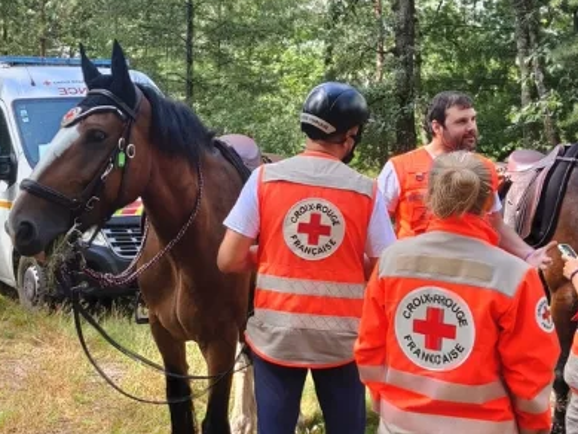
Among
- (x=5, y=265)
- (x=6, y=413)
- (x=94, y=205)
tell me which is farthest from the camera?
(x=5, y=265)

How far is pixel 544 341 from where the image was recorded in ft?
6.86

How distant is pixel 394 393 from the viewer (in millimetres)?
2268

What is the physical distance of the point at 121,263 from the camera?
742cm

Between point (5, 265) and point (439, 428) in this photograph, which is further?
point (5, 265)

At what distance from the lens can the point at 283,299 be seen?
2780 mm

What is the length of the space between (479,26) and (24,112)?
38.8 ft

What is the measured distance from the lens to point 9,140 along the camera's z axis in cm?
824

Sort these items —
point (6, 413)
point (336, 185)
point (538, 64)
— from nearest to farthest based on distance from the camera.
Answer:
point (336, 185) < point (6, 413) < point (538, 64)

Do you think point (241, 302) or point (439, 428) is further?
point (241, 302)

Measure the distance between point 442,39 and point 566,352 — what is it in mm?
14181

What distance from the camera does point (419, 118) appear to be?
13.6 meters

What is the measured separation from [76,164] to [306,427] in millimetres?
2499

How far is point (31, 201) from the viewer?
321 cm

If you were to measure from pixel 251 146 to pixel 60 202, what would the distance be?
5.41 ft

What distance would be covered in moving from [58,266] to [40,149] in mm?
4764

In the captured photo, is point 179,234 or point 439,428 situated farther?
point 179,234

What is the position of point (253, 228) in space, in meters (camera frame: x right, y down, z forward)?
(-0.12, 0.04, 2.80)

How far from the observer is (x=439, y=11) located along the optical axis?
17658 millimetres

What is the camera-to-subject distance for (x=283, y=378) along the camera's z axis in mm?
2850

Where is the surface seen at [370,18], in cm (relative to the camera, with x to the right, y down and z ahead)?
(165, -403, 1571)

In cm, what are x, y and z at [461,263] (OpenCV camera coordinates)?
(48, 13, 212)

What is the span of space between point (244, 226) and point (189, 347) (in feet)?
13.3
